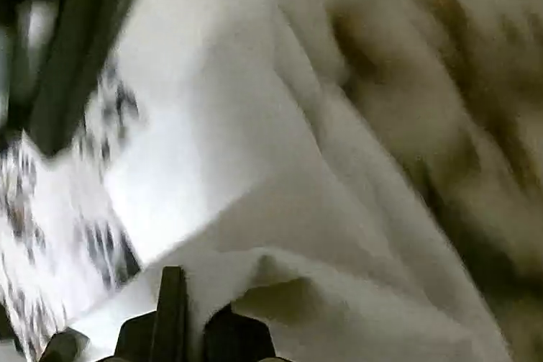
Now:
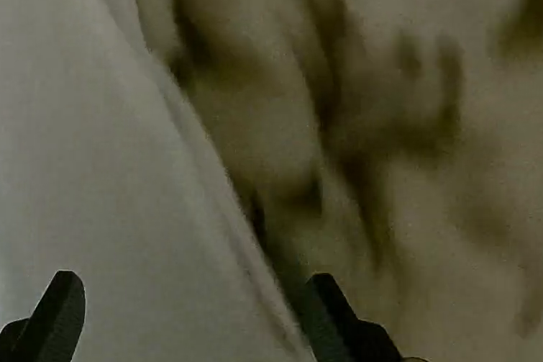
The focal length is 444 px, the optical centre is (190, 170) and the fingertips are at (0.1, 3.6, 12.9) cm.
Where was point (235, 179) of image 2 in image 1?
[407, 167]
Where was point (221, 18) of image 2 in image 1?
[375, 40]
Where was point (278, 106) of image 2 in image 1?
[430, 94]
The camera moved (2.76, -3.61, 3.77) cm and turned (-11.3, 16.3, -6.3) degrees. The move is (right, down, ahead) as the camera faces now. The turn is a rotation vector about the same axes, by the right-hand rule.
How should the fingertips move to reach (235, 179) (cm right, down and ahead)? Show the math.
In image 1: (407, 167)
Lens distortion: significant, but it mostly cancels in the depth
Corrected for the turn = (407, 167) rotated by (11.3, -16.3, 6.3) degrees = (272, 98)
Parallax in y = 98 − 179 = -81 px
Pixels from centre = 98 − 170 = -72 px
Depth = (focal length × move down − pixels from centre × move ahead) ÷ parallax = (444 × (-3.61) − (-72) × 3.77) ÷ (-81) = (-1602.84 − (-271.44)) ÷ (-81) = -1331.4 ÷ (-81) = 16.4 cm
Right of the camera = (x − centre x) × depth ÷ focal length = (235 − 190) × 16.4 ÷ 444 = 1.7 cm
Down from the camera = (y − centre y) × depth ÷ focal length = (179 − 170) × 16.4 ÷ 444 = 0.3 cm
From the fingertips = (right, down, depth) − fingertips = (1.7, 0.3, 16.4) − (0.1, 3.6, 12.9) = (1.6, -3.3, 3.5) cm
Would the fingertips close on that exact spot? no
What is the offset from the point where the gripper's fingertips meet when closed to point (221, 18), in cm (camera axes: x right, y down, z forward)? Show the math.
In image 1: (375, 40)
Lens distortion: too large to triangulate
Estimated depth ≈ 14.3 cm
Right of the camera ≈ 1.0 cm
Down from the camera ≈ -5.1 cm
From the fingertips = (right, down, depth) − fingertips = (1.0, -5.1, 14.3) − (0.1, 3.6, 12.9) = (0.9, -8.7, 1.4) cm
Would the fingertips close on that exact spot? no
